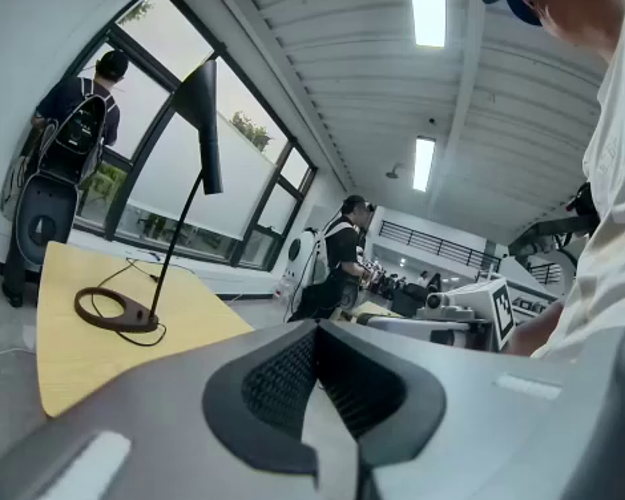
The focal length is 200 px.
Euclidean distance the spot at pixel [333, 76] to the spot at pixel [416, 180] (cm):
173.4
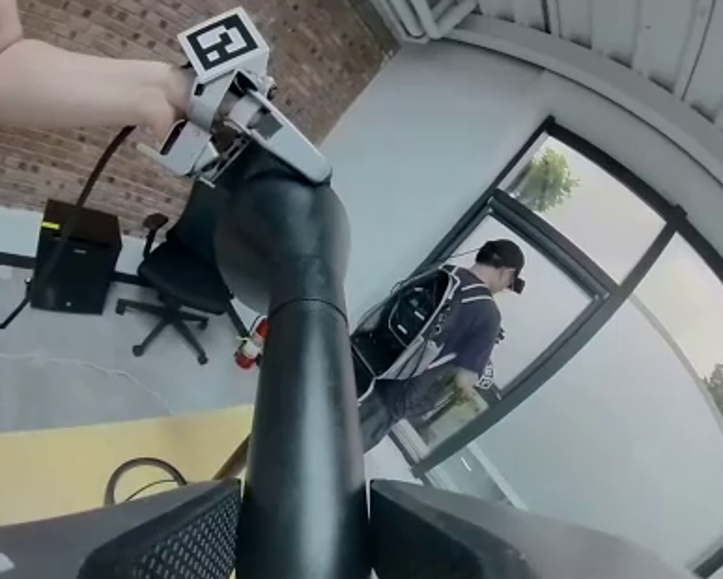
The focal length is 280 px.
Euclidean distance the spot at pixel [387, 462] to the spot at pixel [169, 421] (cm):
138.8
